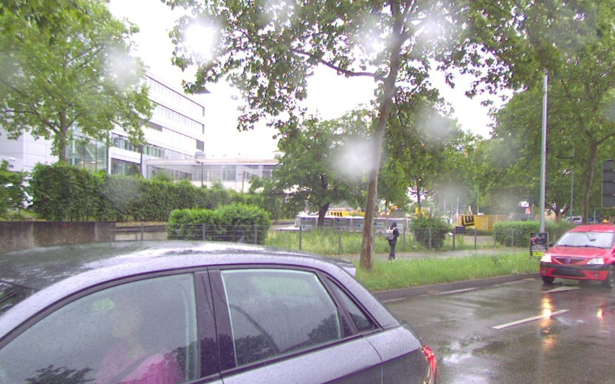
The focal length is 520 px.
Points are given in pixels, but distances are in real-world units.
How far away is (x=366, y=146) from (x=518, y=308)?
9.25 metres

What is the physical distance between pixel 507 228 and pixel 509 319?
3229 centimetres

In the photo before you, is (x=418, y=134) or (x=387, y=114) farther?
(x=387, y=114)

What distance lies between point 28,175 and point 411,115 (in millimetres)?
12413

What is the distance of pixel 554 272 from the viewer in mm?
14459

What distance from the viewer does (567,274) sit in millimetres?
14142

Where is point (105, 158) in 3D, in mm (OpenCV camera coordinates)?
(-25732, -4092, 65171)

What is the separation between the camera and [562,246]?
1489 centimetres

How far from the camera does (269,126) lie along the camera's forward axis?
15.1 metres

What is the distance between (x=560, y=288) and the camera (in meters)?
14.0

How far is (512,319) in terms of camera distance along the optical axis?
8592 millimetres

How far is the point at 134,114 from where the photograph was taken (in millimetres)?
30892

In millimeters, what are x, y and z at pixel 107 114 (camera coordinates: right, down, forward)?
(-10903, -4072, 28137)

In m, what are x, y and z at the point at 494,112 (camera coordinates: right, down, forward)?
(8.59, -3.54, 25.25)

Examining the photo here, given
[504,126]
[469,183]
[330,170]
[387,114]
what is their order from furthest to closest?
[469,183]
[330,170]
[504,126]
[387,114]

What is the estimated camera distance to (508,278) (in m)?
15.0

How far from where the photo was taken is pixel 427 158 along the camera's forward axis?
647 inches

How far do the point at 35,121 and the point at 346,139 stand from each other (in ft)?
64.2

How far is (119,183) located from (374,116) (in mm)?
10541

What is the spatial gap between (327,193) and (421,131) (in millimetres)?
18506

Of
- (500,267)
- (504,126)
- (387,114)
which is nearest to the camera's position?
(500,267)

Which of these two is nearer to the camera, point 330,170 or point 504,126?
point 504,126
